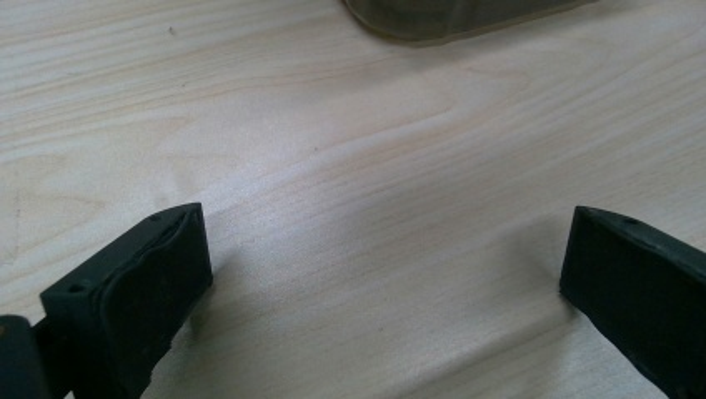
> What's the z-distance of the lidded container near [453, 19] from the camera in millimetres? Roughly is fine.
About 137mm.
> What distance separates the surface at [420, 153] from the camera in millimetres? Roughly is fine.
About 115mm from the camera.
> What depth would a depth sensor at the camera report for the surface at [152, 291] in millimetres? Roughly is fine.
About 66mm from the camera.
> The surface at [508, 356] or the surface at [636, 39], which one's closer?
The surface at [508, 356], by the look of it.
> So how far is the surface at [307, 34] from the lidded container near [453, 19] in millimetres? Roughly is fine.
About 56mm, straight-line.
